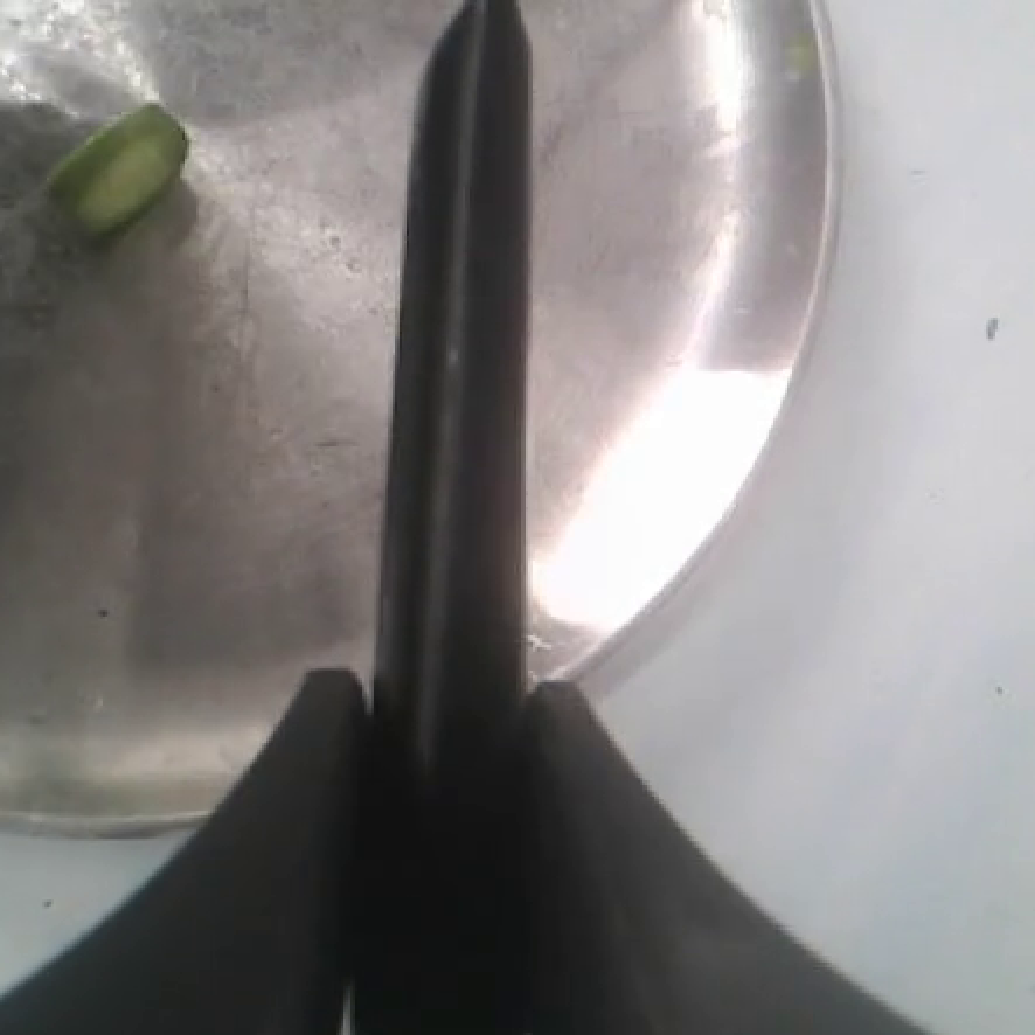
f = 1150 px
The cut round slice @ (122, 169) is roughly 15 mm across.
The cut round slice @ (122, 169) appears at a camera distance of 201 mm.
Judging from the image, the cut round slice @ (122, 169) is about 25 mm long.
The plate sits 206 mm from the camera.
